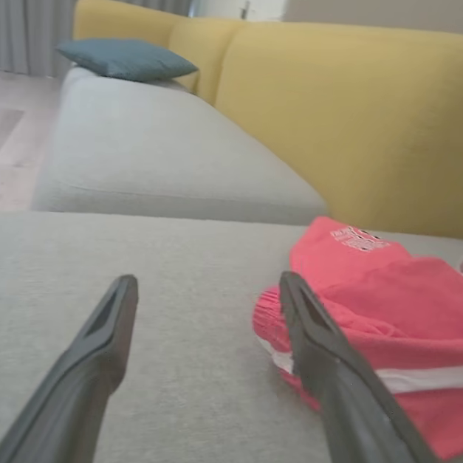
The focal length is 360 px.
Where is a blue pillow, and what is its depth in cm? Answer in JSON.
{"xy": [124, 59], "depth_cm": 150.4}
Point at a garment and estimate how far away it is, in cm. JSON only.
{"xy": [435, 320], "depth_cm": 26.0}
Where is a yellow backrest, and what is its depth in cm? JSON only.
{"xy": [376, 119], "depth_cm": 69.1}
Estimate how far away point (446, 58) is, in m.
0.59
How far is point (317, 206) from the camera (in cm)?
74.0
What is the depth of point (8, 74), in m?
2.98
